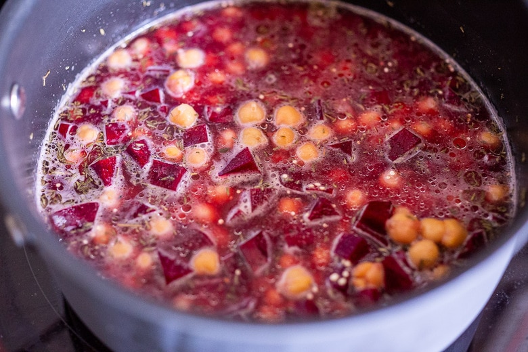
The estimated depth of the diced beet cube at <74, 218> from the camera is 29.8 cm.
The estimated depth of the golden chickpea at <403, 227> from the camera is 29.0 cm.
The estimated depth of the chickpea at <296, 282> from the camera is 27.8 cm.
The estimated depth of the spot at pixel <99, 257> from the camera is 28.9 cm.
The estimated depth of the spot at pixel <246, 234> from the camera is 29.4 cm.
